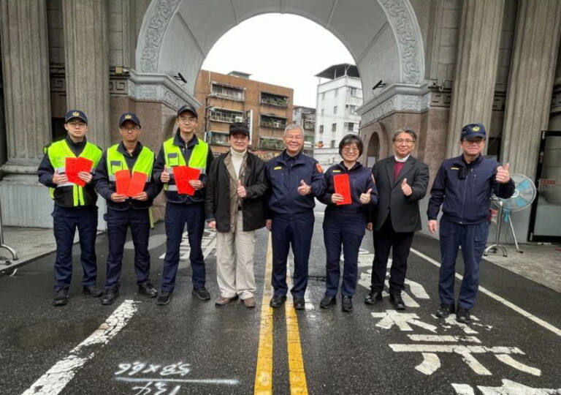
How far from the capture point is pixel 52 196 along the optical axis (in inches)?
154

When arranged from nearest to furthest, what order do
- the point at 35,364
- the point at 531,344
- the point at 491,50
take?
the point at 35,364 → the point at 531,344 → the point at 491,50

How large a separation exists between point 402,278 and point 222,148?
43175mm

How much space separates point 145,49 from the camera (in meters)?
8.87

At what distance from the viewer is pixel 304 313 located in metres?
3.75

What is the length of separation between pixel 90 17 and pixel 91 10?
0.55 feet

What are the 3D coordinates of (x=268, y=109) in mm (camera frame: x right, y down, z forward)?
(-1877, -13704, 50219)

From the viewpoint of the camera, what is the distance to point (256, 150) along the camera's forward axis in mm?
48312

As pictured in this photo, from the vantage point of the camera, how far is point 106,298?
153 inches

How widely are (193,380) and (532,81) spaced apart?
391 inches

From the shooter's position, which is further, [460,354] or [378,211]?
[378,211]

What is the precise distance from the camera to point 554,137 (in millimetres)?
8070

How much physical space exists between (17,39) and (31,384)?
353 inches

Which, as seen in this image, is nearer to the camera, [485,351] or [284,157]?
[485,351]

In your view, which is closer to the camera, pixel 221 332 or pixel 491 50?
pixel 221 332

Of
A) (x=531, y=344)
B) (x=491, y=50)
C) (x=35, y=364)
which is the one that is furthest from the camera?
(x=491, y=50)

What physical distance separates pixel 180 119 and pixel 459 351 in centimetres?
383

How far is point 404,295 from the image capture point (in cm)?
444

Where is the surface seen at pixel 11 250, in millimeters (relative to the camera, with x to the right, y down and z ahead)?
(-4326, 851, 5184)

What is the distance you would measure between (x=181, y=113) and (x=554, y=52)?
9.36 m

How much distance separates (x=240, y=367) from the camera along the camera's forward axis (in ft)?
8.78

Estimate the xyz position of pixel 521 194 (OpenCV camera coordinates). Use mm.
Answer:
(5238, -72, 7020)

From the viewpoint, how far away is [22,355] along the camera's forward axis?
2768mm
